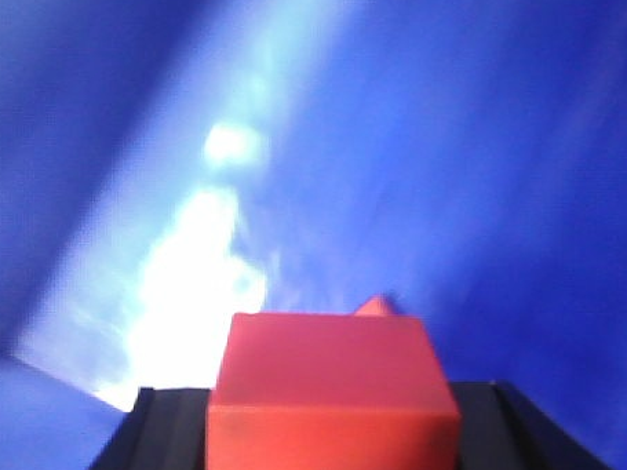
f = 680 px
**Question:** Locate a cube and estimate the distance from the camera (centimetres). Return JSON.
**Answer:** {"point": [328, 408], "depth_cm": 9.0}

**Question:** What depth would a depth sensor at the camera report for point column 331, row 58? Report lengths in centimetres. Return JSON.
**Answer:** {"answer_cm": 33.8}

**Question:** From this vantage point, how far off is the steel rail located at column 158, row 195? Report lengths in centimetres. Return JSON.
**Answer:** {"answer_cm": null}

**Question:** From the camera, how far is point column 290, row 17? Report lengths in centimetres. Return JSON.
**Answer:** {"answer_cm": 34.0}

